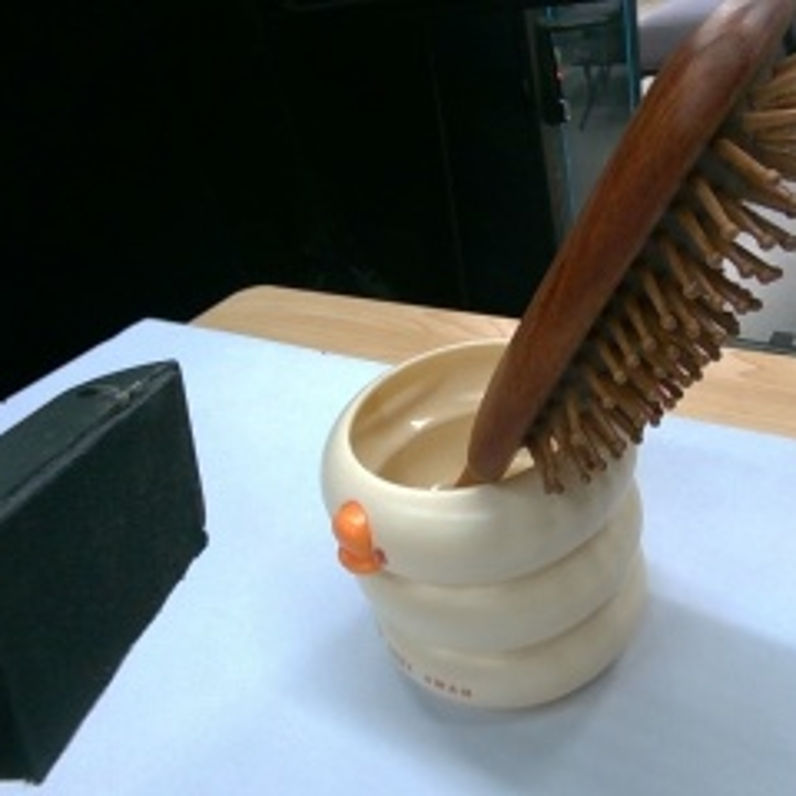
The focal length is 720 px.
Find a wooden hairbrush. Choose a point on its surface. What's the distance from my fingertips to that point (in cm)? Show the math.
Where the fingertips would meet: pixel (560, 439), depth ≈ 11.2 cm
Wooden hairbrush: pixel (638, 306), depth ≈ 15.0 cm
Forward = object depth - fingertip depth = 15.0 - 11.2 = 3.8 cm
Right of the fingertips ≈ 1.9 cm
Down from the fingertips ≈ -2.5 cm
Distance = √(forward² + right² + down²) = √(3.8² + 1.9² + (-2.5)²) = 4.9 cm
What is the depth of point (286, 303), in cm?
61.0
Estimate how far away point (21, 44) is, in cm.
101.4
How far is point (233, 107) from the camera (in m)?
1.308
